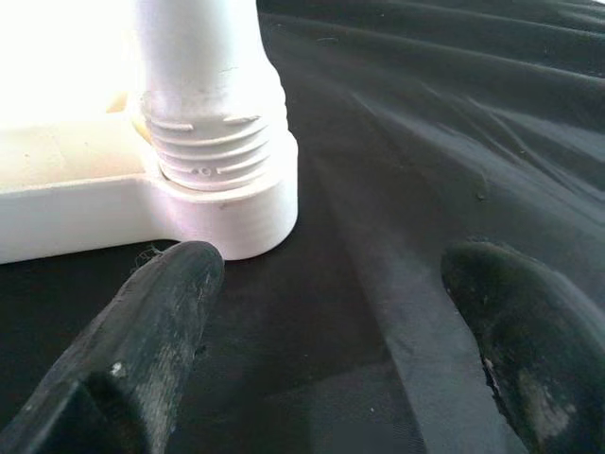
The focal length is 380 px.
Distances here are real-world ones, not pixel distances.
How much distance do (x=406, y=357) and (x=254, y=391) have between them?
56 mm

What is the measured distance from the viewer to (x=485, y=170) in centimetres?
22.3

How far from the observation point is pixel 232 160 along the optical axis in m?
0.127

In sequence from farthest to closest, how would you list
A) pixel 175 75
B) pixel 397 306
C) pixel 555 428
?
pixel 397 306 → pixel 175 75 → pixel 555 428

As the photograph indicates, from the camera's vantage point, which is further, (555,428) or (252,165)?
(252,165)

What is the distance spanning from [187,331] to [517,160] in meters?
0.230

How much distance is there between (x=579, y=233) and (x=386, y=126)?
13.4 cm

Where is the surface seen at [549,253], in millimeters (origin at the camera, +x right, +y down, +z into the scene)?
(115, 14, 176)

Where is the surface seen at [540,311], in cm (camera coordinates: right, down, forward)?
(4.2, 1.5, 6.7)

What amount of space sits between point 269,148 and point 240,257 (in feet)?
0.173

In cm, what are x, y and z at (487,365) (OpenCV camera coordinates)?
(4.0, 3.0, 8.2)

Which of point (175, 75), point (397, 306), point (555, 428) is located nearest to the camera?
point (555, 428)

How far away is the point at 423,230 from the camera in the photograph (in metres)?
0.188

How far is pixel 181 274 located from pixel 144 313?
0.041 ft

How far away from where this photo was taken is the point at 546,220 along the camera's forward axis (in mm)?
190

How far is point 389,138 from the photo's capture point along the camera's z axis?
0.254 meters

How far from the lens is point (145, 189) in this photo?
5.73 inches

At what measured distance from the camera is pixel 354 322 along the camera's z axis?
15.1 cm

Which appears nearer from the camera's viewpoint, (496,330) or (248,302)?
(496,330)

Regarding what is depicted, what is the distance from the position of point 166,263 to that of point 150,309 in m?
0.015

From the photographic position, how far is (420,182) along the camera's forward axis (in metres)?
0.218

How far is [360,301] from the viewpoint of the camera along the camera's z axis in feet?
0.517

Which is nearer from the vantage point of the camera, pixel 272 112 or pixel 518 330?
pixel 518 330
